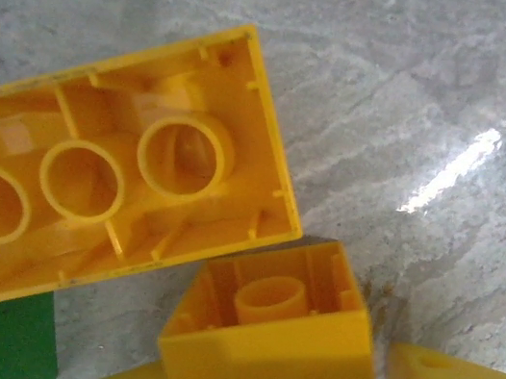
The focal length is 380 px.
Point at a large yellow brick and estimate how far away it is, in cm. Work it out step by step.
Position in the image: (131, 185)
Edge pixels: (101, 62), (144, 269)
Apparent span = √((144 - 101)² + (269 - 62)²) = 211 px
True span ≈ 3.2 cm
Distance = focal length × true span / apparent span = 380 × 3.2 / 211 = 5.8 cm
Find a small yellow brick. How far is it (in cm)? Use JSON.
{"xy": [275, 378], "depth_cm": 5.8}
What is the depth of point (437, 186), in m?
0.08
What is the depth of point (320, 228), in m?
0.08
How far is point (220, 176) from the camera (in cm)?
6.0
